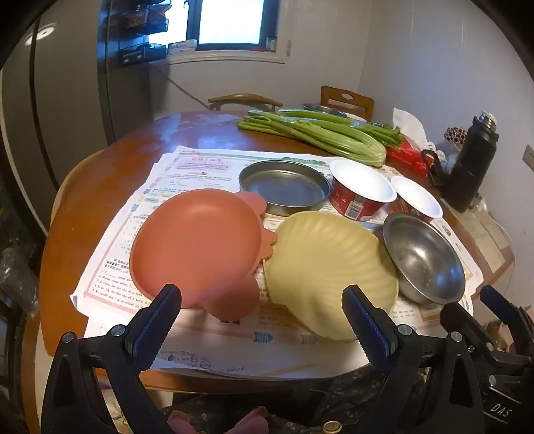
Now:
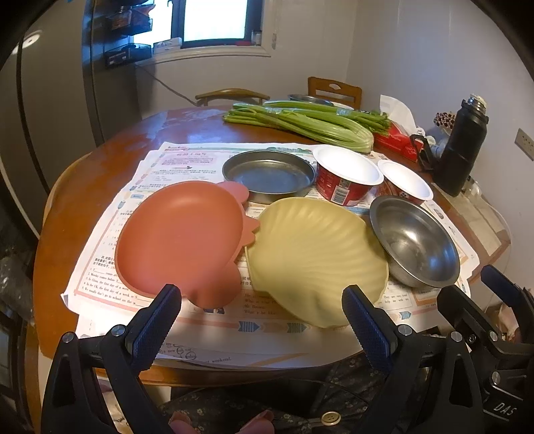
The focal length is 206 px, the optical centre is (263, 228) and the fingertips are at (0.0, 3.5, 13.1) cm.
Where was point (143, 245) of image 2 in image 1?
[158, 251]
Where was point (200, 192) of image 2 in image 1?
[218, 201]
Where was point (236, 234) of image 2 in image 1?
[254, 246]
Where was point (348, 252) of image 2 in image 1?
[360, 268]
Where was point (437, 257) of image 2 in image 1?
[443, 274]
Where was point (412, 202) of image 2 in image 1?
[422, 219]
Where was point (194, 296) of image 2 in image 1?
[213, 307]
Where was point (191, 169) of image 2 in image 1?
[206, 175]
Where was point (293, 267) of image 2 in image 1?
[307, 280]
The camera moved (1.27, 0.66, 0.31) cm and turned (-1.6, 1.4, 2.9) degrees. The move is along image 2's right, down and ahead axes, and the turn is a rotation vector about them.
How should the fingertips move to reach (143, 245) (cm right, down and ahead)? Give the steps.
Same point in image 1: (158, 251)
Lens distortion: too large to triangulate
Estimated depth ≈ 19.4 cm
Right of the camera ≈ -12.9 cm
Down from the camera ≈ 1.8 cm
From the fingertips = (right, down, depth) - fingertips = (-12.9, 1.8, 19.4) - (0.0, 3.5, 13.1) = (-12.9, -1.7, 6.3) cm
Between the fingers? no
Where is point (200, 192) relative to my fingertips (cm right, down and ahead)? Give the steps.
Same point in image 1: (218, 201)
Lens distortion: too large to triangulate
Estimated depth ≈ 24.1 cm
Right of the camera ≈ -7.7 cm
Down from the camera ≈ -4.4 cm
From the fingertips = (right, down, depth) - fingertips = (-7.7, -4.4, 24.1) - (0.0, 3.5, 13.1) = (-7.7, -7.9, 11.0) cm
Between the fingers? no
